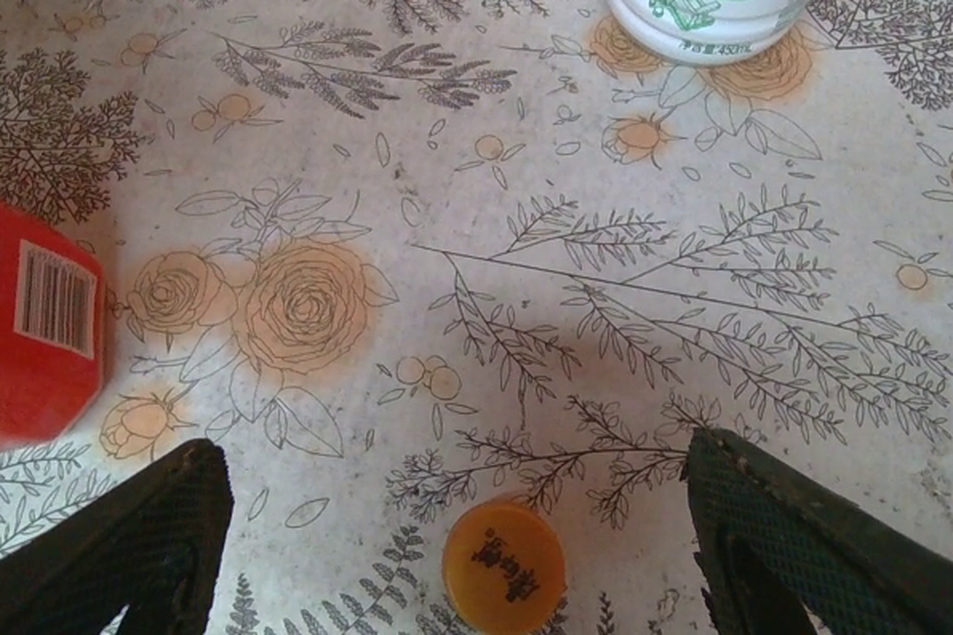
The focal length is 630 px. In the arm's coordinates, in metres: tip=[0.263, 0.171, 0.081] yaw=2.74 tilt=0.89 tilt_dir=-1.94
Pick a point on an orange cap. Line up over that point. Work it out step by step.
Orange cap: pixel (501, 555)
Where the gripper would land: (468, 494)
Error right in the image ≈ 0.008 m
Error up in the image ≈ -0.015 m
Image right, in the arm's axes = (cos(yaw), sin(yaw)) = (cos(2.74), sin(2.74)) = (-0.920, 0.391)
Image up, in the arm's axes = (-sin(yaw), cos(yaw)) = (-0.391, -0.920)
Move = error right × image right + error up × image up = 0.008 × (-0.920, 0.391) + (-0.015) × (-0.391, -0.920) = (-0.001, 0.017) m
New position = tip + move = (0.263, 0.171) + (-0.001, 0.017) = (0.262, 0.188) m
Distance to move = √((-0.001)² + 0.017²) = 0.017 m
Already lined up (within 0.02 m)? 0.017 < 0.02, so yes
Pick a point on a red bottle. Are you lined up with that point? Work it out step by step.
Red bottle: pixel (18, 295)
Where the gripper would land: (468, 494)
Error right in the image ≈ -0.102 m
Error up in the image ≈ 0.041 m
Image right, in the arm's axes = (cos(yaw), sin(yaw)) = (cos(2.74), sin(2.74)) = (-0.920, 0.391)
Image up, in the arm's axes = (-sin(yaw), cos(yaw)) = (-0.391, -0.920)
Move = error right × image right + error up × image up = -0.102 × (-0.920, 0.391) + 0.041 × (-0.391, -0.920) = (0.078, -0.078) m
New position = tip + move = (0.263, 0.171) + (0.078, -0.078) = (0.341, 0.093) m
Distance to move = √(0.078² + (-0.078)²) = 0.110 m
Lined up (within 0.02 m)? 0.110 ≥ 0.02, so no
